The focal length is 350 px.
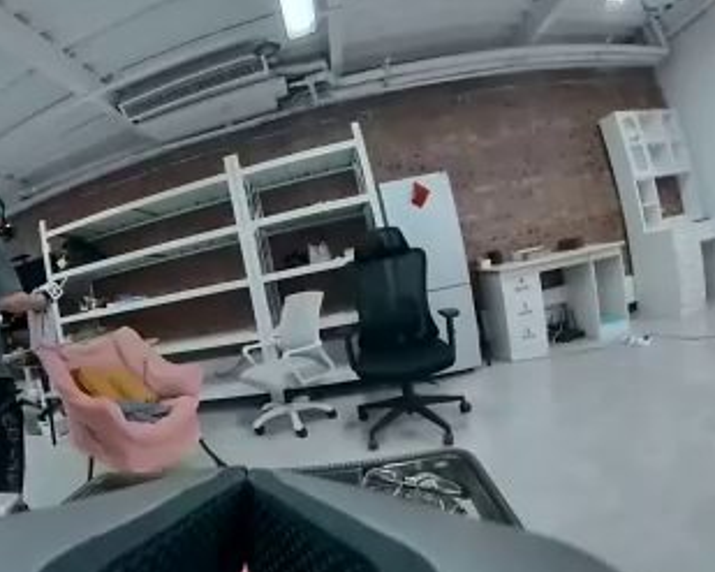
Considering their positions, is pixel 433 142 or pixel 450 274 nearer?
pixel 450 274

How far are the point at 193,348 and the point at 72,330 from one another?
1255mm

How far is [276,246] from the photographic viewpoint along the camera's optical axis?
8.941ft

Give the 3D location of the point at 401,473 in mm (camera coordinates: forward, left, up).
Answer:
(434, -65, -240)

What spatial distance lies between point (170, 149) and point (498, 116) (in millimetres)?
2940

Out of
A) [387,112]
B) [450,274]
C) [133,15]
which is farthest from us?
[387,112]

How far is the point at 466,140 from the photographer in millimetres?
2972

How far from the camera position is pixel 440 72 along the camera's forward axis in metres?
2.703

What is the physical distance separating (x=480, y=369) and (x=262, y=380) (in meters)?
1.559

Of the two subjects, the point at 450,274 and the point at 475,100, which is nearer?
the point at 450,274

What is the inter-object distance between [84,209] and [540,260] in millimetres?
3985

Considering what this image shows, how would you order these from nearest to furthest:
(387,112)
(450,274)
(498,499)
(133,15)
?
(498,499), (133,15), (450,274), (387,112)

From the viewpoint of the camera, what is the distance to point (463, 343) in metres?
2.493

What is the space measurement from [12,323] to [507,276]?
4.375m

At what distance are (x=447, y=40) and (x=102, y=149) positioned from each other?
3329 mm

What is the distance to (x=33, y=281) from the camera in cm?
228.1

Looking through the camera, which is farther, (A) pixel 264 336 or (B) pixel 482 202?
(B) pixel 482 202

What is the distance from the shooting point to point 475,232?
2.993 metres

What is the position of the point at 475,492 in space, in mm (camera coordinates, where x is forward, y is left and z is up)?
(390, -149, -239)

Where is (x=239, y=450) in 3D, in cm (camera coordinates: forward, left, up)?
(172.2, 60.5, -90.6)

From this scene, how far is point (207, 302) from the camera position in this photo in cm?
269.4

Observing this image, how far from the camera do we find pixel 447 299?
8.127 ft

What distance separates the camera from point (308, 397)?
2384 millimetres
